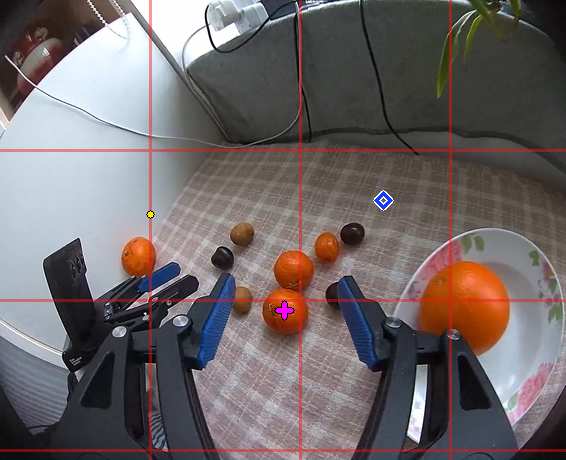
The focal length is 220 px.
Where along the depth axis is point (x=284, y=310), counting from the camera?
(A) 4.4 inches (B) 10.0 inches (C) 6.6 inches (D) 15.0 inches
C
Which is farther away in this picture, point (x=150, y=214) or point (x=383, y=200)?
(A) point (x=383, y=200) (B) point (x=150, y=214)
B
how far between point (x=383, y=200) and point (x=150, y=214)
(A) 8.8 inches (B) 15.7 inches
B
